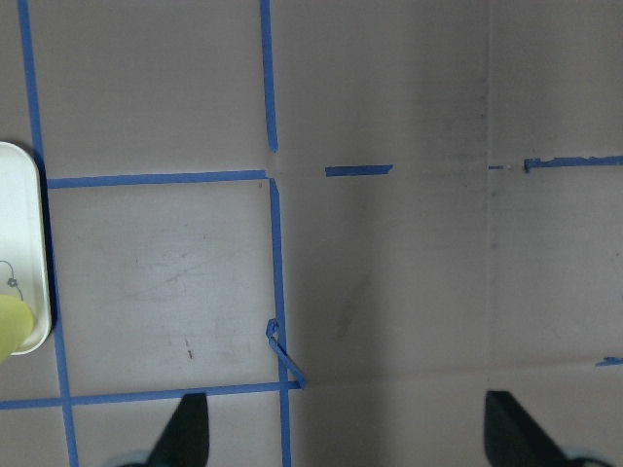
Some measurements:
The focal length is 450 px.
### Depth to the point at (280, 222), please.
0.493 metres

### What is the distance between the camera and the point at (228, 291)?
0.497 metres

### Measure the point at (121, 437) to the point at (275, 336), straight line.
0.210 metres

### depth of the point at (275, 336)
0.508 metres

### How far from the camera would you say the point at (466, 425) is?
0.539 metres

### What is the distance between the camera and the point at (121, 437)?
0.509 metres

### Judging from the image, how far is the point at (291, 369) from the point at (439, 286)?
0.194 metres

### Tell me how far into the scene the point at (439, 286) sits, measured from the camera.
0.515 metres

